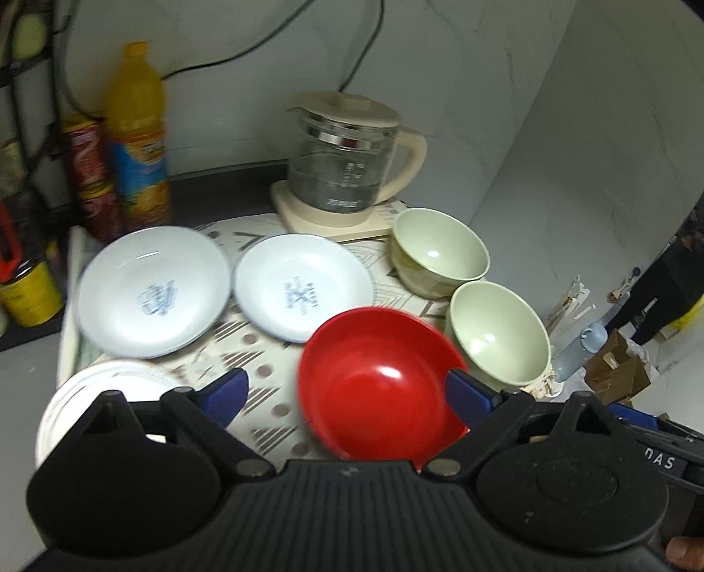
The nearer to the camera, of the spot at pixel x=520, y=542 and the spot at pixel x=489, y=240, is the spot at pixel x=520, y=542.
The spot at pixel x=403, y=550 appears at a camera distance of 4 cm.
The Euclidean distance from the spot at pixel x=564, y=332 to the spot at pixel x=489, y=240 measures 49 cm.
